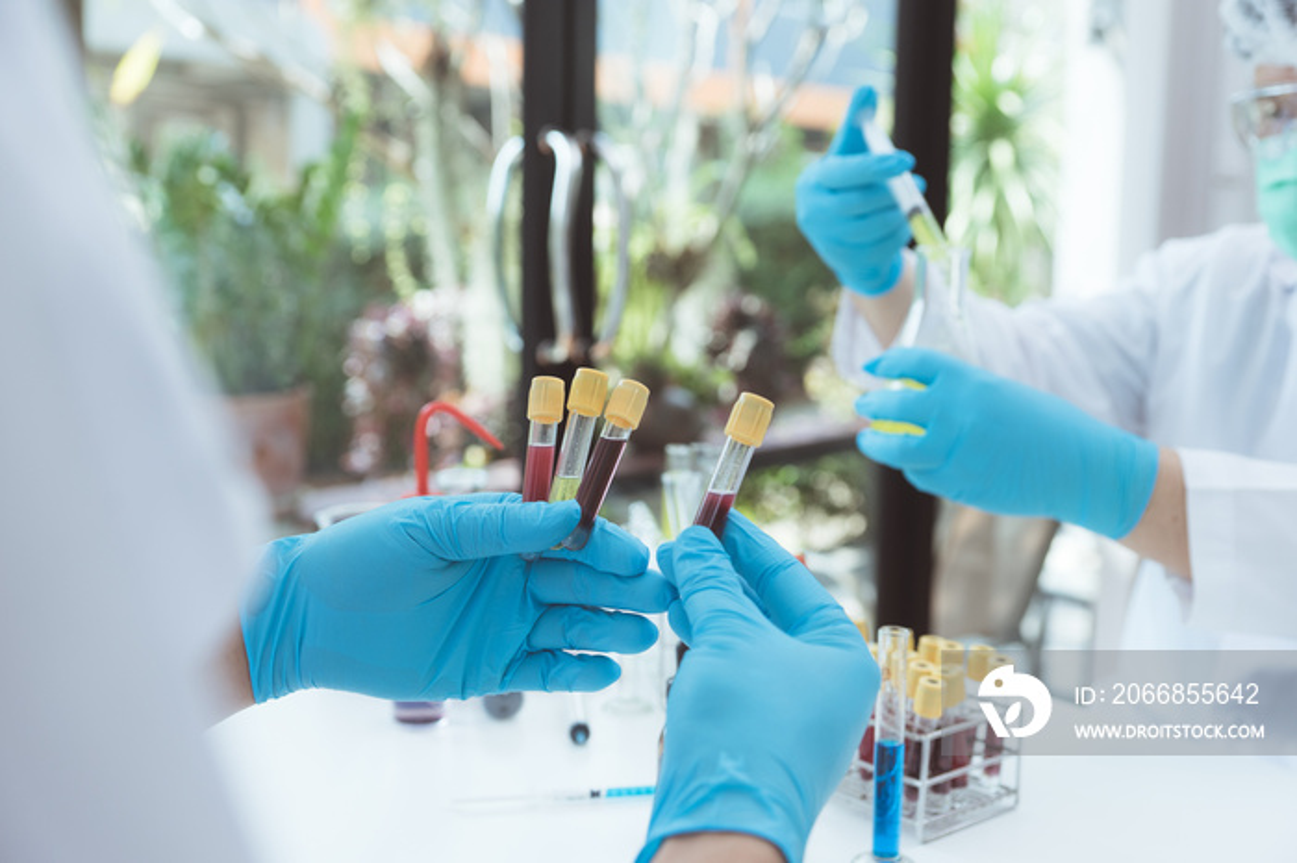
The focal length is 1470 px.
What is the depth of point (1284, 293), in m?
1.038
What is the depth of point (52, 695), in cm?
46.5
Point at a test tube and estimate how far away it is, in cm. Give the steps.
Pixel: (606, 456)
Edges: (573, 550), (636, 382)
Span in the image = √((636 − 573)² + (550 − 382)²) = 179 px
Actual span ≈ 8.0 cm
Depth = focal length × actual span / span in the image = 1470 × 8.0 / 179 = 65.7 cm
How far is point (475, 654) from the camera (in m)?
0.709
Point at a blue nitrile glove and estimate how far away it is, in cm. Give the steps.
Pixel: (449, 602)
Edges: (241, 617), (671, 587)
Span in the image = √((671 − 241)² + (617 − 587)²) = 431 px
Actual span ≈ 20.4 cm
Depth = focal length × actual span / span in the image = 1470 × 20.4 / 431 = 69.6 cm
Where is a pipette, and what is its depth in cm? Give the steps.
Pixel: (556, 797)
Edges: (454, 804), (654, 789)
Span in the image = √((654 − 454)² + (804 − 789)²) = 201 px
Actual span ≈ 10.5 cm
Depth = focal length × actual span / span in the image = 1470 × 10.5 / 201 = 76.8 cm
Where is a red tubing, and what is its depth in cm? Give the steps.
Pixel: (423, 437)
Edges: (415, 493), (465, 413)
Span in the image = √((465 − 415)² + (493 − 413)²) = 94 px
Actual span ≈ 5.6 cm
Depth = focal length × actual span / span in the image = 1470 × 5.6 / 94 = 87.6 cm
